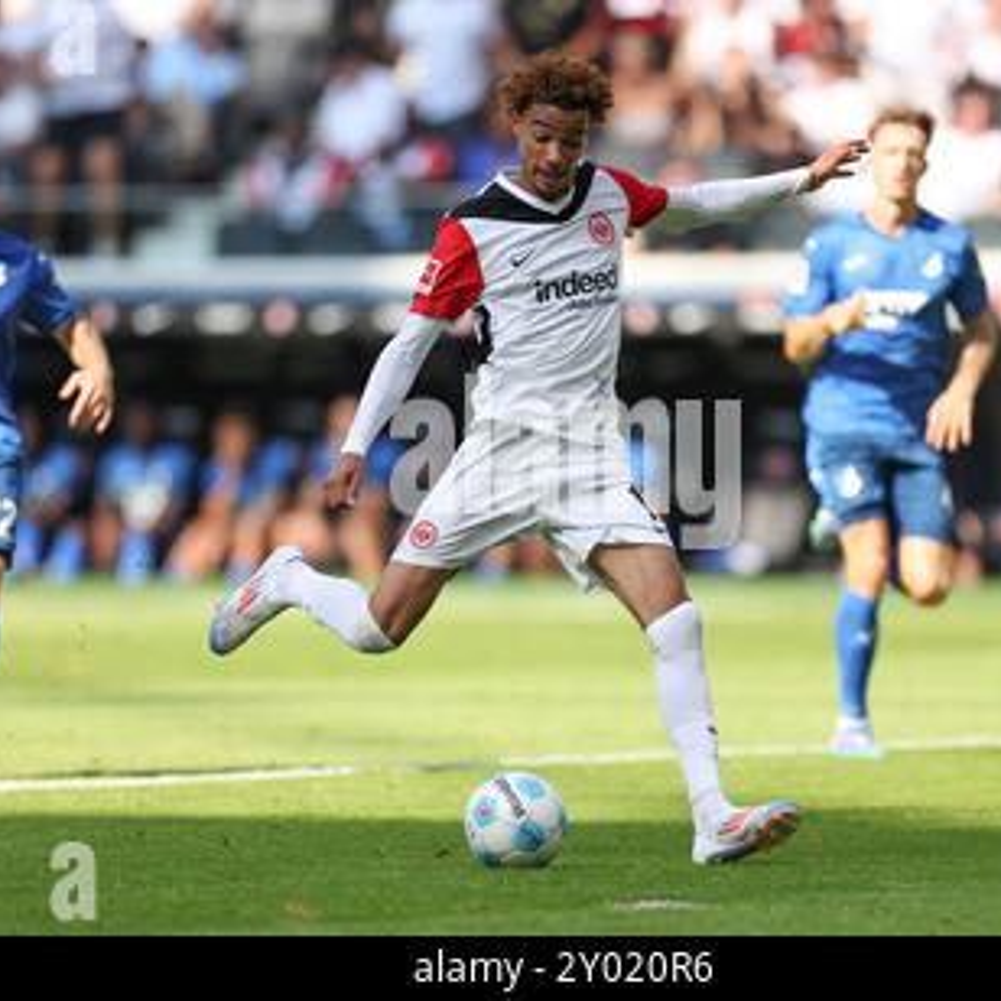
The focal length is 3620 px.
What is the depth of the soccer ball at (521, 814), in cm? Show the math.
Opposite edges: (463, 819), (567, 819)
Physical size ≈ 31.9 cm
Size in pixels = 567 - 463 = 104 px
Depth = focal length · physical size / size in pixels = 3620 · 31.9 / 104 = 1110.4 cm
